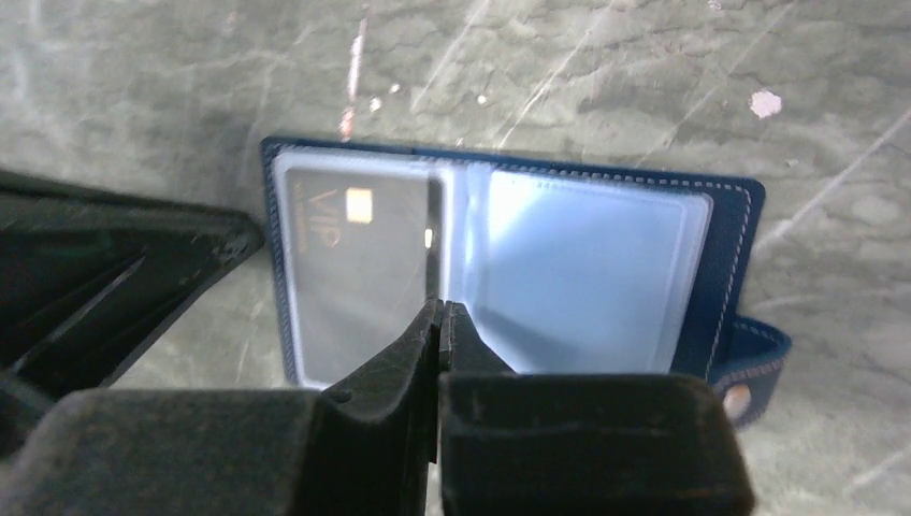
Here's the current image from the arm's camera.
Taken left-right from the claw, the card holder located at (728, 349) is located 87 mm to the right.
From the viewpoint of this photo, the card holder located at (728, 349) is 141 mm away.
The left-right offset of the dark vip card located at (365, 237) with respect to the end effector is 30 mm to the left.
In the pointing direction, the distance still to close between the jaws and the dark vip card is 31 mm.
